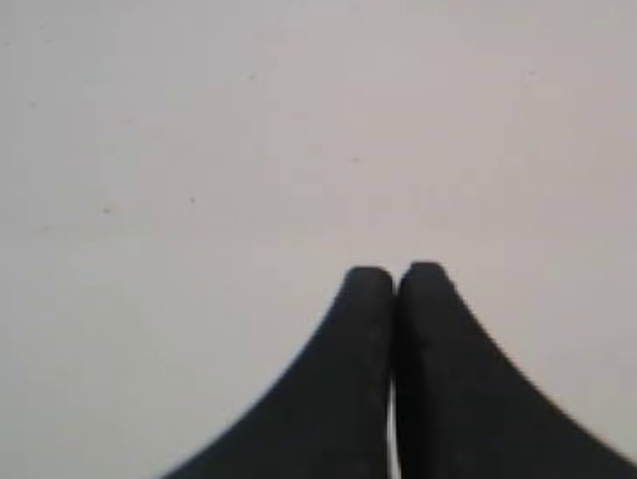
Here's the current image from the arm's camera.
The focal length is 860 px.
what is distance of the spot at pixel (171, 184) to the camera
about 18.7 in

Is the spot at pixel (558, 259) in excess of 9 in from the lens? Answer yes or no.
yes

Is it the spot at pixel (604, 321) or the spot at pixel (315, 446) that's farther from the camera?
the spot at pixel (604, 321)

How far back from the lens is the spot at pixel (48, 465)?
about 13.4 in

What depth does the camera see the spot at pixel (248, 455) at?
about 2.9 in

